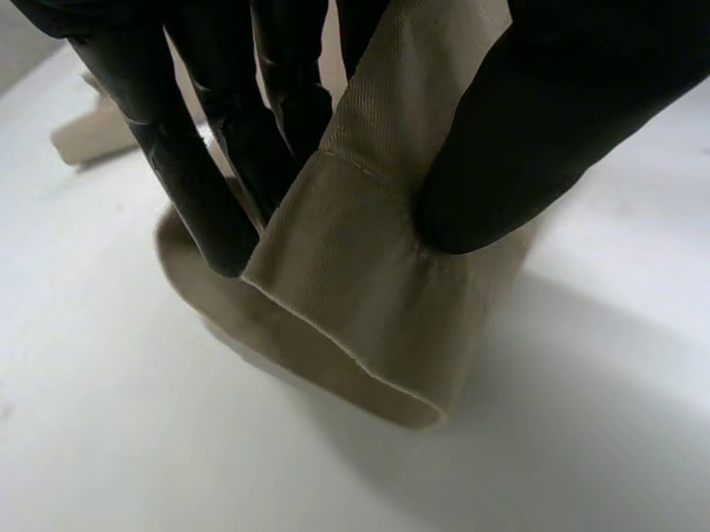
The 3D distance between the spot at (544,500) and the spot at (12,102) comes to 70 centimeters.
The estimated distance from the spot at (473,505) to the spot at (86,282) is 22 centimeters.
The Euclidean distance from the spot at (187,349) to the spot at (147,480) measures 5 centimeters.
The camera sees the spot at (86,282) at a depth of 24 centimeters.
The z-distance from the camera to the spot at (544,500) is 12 centimeters.
Between the spot at (12,102) and the spot at (455,440), the nearer to the camera turns out to be the spot at (455,440).
As far as I can tell, the spot at (187,349) is 19 centimeters from the camera.
